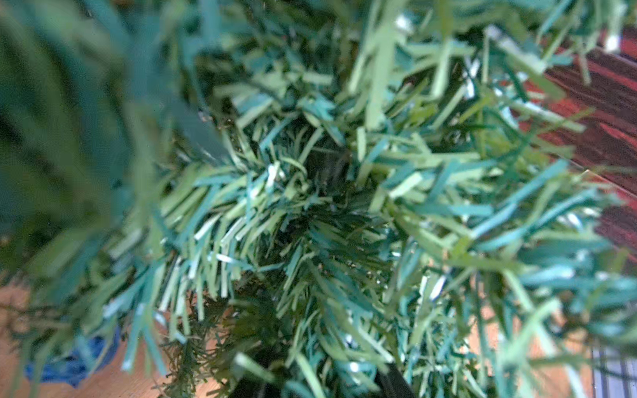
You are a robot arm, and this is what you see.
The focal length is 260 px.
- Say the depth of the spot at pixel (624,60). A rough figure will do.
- ~30 centimetres
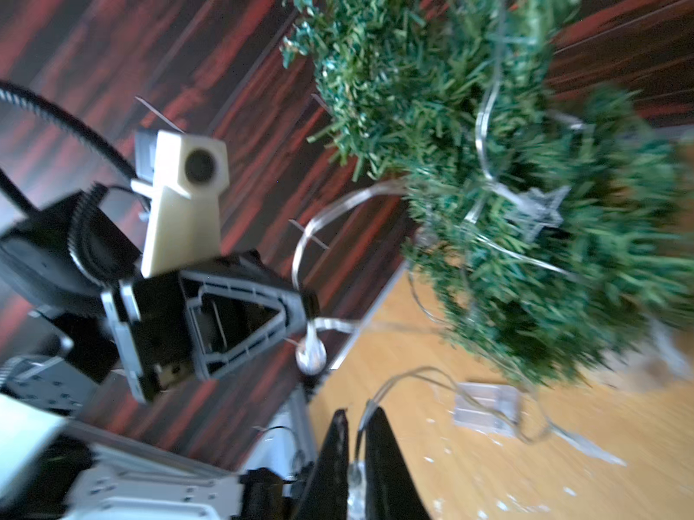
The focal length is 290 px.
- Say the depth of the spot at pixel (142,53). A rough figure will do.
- ~53 centimetres
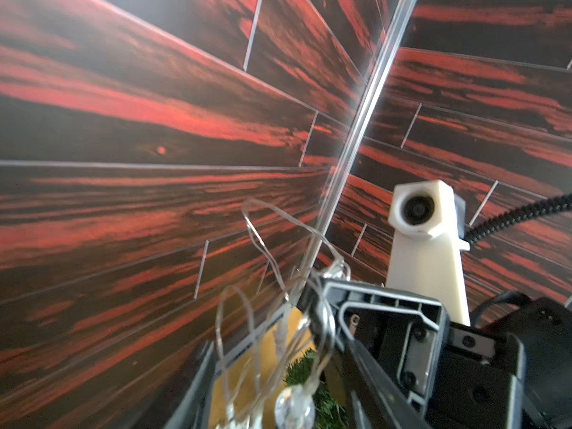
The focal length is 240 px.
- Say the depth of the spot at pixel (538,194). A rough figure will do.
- ~56 centimetres
